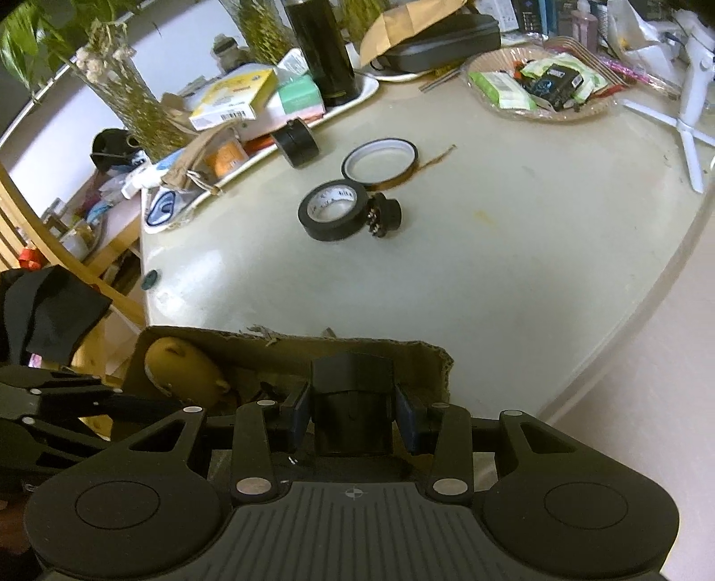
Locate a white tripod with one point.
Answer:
(688, 111)

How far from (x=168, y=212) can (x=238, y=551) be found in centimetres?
45.3

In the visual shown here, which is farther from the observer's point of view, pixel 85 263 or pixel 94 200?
pixel 94 200

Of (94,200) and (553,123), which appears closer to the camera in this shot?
(553,123)

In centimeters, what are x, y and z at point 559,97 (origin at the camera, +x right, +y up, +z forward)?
(25.8, 26.8, 29.8)

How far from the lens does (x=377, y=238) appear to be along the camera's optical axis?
1.017 feet

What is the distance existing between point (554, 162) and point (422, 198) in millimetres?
162

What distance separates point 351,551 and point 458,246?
27.4cm

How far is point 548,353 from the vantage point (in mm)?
216

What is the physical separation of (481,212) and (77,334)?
63.8cm

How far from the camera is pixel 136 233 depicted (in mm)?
704

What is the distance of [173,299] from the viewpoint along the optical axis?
35.9 cm

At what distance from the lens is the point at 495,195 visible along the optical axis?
295mm

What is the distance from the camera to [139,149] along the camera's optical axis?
0.634 metres

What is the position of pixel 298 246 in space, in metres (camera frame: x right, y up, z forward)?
(-0.057, 0.065, 0.335)

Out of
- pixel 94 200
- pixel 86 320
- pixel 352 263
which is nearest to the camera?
pixel 352 263

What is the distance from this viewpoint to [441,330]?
0.250 meters

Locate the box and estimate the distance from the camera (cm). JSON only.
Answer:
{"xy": [428, 357], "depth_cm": 16.7}

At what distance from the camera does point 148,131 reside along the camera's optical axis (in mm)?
444

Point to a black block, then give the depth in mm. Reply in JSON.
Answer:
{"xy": [351, 402], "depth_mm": 123}
